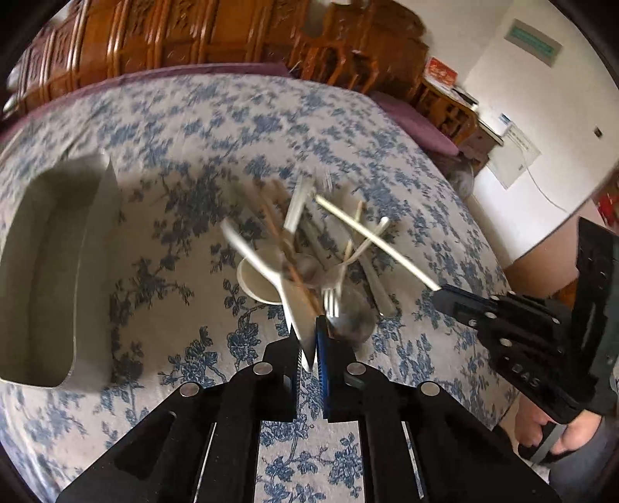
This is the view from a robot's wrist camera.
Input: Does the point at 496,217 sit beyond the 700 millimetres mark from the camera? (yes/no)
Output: Yes.
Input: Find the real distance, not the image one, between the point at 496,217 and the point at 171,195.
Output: Approximately 1872 millimetres.
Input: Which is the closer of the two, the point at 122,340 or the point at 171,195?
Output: The point at 122,340.
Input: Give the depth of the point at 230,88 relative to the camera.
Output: Approximately 373 millimetres.
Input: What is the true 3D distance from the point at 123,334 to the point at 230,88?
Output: Approximately 477 millimetres.
